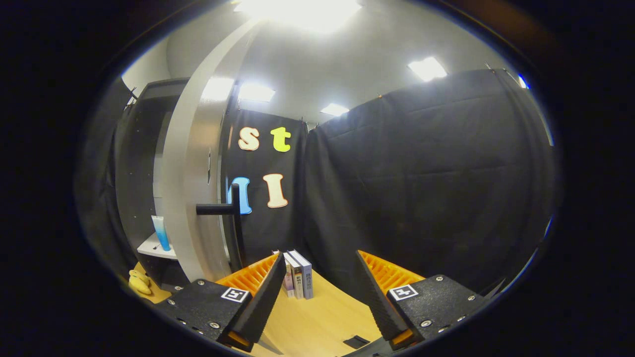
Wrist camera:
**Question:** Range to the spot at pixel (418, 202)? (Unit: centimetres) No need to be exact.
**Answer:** around 71 centimetres

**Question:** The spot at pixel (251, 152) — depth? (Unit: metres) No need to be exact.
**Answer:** around 1.27 metres

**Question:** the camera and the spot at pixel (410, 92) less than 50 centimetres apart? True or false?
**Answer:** false

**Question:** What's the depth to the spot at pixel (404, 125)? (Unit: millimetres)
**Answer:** around 765 millimetres

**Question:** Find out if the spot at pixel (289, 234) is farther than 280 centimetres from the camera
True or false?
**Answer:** false

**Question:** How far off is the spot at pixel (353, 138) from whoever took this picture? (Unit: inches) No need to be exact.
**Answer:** around 44 inches

